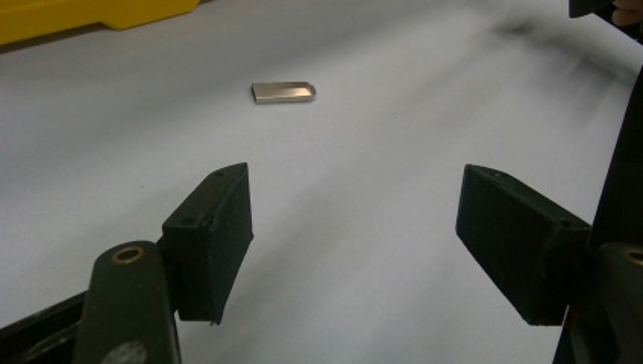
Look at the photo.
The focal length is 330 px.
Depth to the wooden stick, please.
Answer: I can't tell, because I don't see any wooden stick.
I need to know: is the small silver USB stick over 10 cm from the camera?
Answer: yep
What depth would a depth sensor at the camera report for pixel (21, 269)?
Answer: 11.3 cm
